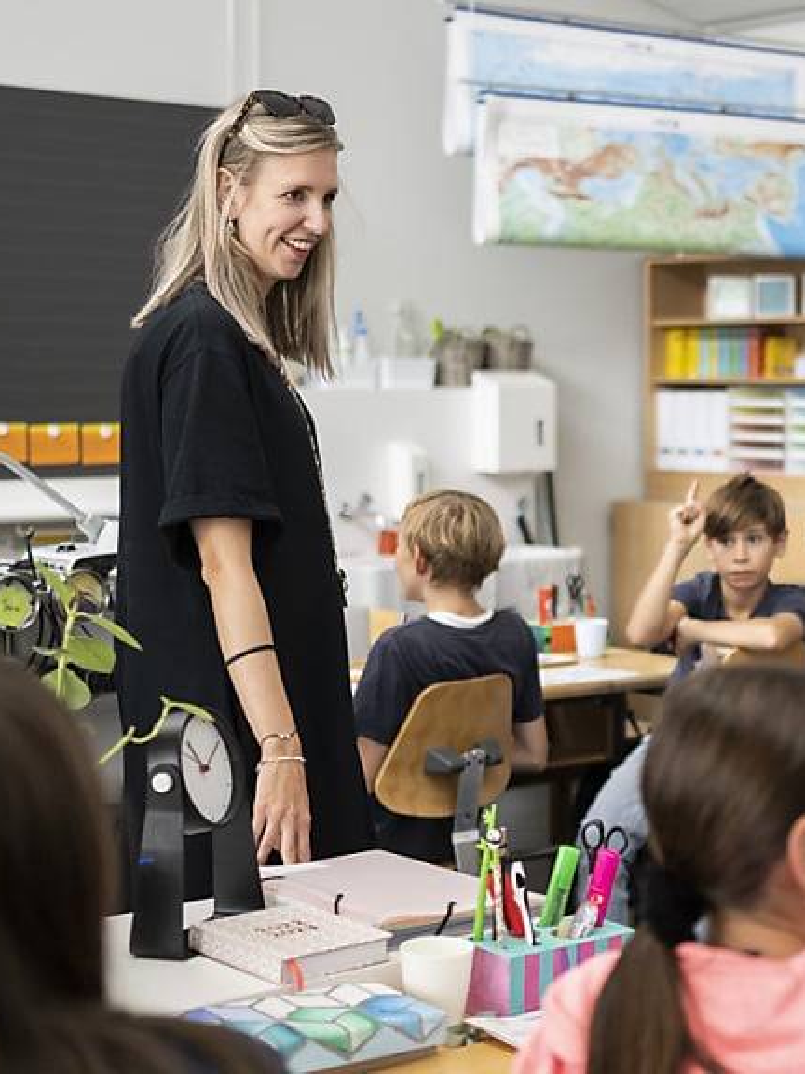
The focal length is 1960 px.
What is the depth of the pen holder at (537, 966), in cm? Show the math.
Opposite edges: (472, 957), (632, 934)
Physical size ~ 15.5 cm
Size in the image = sqrt((632 - 472)**2 + (957 - 934)**2) = 162 px
Distance from the camera = focal length * physical size / size in the image = 1960 * 15.5 / 162 = 187.5 cm
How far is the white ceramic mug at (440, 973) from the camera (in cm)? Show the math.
Opposite edges: (452, 936), (452, 1021)
Physical size ~ 8.0 cm
Size in the image = 1021 - 936 = 85 px
Distance from the camera = focal length * physical size / size in the image = 1960 * 8.0 / 85 = 184.5 cm
